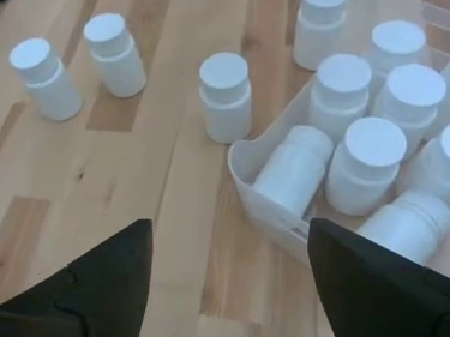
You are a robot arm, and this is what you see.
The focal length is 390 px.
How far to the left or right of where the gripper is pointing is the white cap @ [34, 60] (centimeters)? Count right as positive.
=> -14.3
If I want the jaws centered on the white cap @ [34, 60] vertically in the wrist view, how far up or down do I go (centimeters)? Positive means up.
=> 2.6
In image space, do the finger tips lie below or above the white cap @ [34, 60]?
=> below
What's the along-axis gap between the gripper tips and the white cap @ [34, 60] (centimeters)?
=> 23.2
